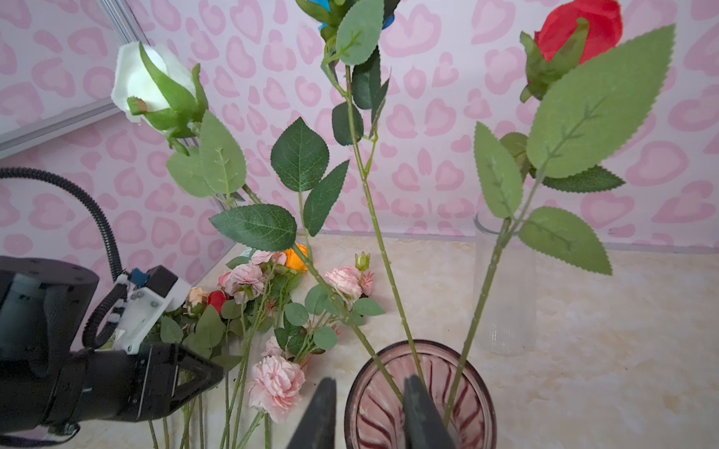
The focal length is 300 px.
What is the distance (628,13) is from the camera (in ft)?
1.192

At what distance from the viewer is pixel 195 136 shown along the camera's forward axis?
0.701ft

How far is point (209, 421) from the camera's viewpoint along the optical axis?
457 millimetres

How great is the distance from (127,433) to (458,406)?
54.7 centimetres

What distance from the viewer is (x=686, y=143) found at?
1.342ft

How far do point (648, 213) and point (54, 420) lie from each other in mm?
782

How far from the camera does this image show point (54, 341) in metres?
0.238

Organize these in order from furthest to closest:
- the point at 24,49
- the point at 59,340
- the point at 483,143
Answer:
1. the point at 24,49
2. the point at 59,340
3. the point at 483,143

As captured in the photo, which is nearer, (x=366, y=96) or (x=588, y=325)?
(x=366, y=96)

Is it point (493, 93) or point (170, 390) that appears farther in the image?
point (493, 93)

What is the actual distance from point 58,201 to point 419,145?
700 mm

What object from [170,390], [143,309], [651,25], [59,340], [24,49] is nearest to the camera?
[59,340]

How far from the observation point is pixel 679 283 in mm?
422

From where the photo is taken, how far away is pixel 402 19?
0.466m

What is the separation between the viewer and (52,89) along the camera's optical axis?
0.568 meters

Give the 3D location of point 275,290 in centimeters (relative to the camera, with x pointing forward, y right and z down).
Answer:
(61.2, -17.1, 12.7)

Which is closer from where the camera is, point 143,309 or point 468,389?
point 468,389

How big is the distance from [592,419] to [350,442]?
31.8 cm

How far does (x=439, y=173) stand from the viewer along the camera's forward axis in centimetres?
58.7

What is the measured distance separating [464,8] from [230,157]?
0.418 metres

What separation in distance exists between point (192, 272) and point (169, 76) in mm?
749

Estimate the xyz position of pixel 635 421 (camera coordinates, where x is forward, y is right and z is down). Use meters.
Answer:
(0.319, 0.308, 0.205)

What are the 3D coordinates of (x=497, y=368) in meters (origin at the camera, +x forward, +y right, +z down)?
(0.402, 0.190, 0.185)
